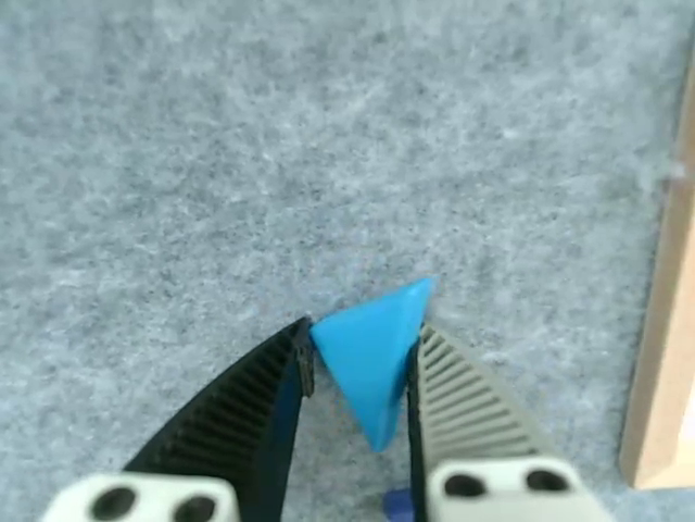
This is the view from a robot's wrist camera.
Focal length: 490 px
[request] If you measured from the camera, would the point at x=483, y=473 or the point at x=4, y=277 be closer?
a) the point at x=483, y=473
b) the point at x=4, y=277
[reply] a
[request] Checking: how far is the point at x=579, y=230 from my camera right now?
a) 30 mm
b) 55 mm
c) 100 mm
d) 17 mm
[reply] c
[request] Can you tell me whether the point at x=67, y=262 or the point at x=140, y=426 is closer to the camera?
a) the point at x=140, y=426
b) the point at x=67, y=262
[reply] b
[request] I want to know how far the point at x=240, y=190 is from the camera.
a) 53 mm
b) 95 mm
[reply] b
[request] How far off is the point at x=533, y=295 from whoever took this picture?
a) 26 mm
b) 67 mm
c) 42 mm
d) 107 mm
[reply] d
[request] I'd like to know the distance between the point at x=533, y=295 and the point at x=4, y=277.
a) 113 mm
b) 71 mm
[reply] a
